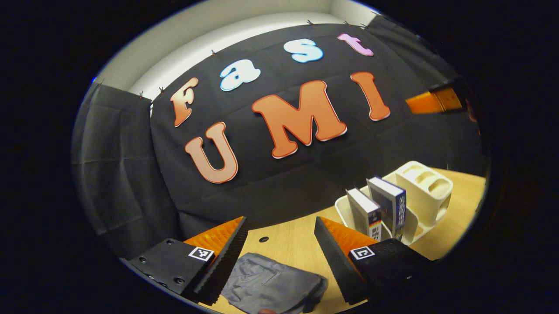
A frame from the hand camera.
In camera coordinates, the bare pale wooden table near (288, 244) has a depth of 0.509 m.
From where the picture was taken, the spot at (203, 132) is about 0.670 m away.
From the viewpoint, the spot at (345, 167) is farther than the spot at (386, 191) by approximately 0.416 m.
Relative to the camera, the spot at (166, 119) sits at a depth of 0.699 m.
